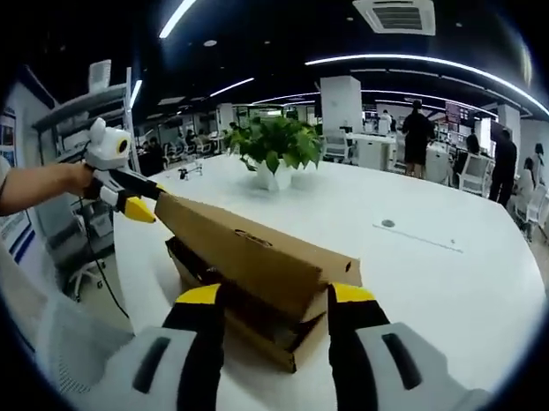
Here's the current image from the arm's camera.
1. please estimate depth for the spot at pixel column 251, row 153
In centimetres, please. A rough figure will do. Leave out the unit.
66
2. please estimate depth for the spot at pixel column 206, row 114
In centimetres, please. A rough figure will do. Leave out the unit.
590
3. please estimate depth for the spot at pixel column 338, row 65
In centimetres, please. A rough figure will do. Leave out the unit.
385
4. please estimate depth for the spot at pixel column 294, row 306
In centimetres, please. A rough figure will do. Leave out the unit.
10
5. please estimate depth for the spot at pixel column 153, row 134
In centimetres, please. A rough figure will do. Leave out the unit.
510
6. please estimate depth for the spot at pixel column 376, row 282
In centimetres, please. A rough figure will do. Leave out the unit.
28
